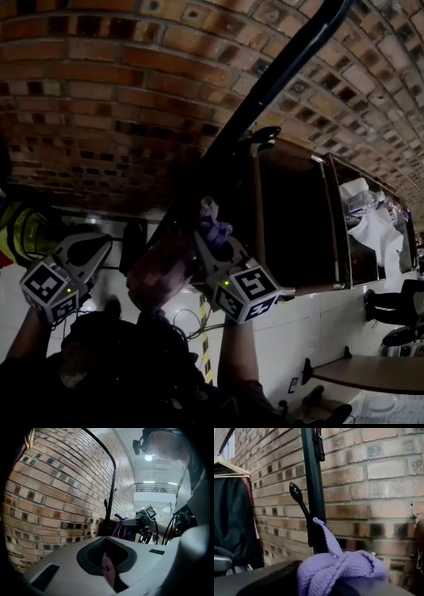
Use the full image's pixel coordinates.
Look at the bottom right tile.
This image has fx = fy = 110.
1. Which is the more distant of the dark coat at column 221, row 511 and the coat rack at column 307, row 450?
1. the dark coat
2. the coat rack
1. the dark coat
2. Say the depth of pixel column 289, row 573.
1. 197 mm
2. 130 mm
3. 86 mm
3. 86 mm
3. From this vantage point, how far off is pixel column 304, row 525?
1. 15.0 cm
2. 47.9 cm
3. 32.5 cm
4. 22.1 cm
2. 47.9 cm
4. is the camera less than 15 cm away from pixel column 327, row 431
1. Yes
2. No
2. No
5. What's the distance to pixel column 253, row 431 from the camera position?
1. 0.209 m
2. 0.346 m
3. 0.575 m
3. 0.575 m
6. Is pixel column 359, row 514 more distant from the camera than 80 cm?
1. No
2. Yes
1. No
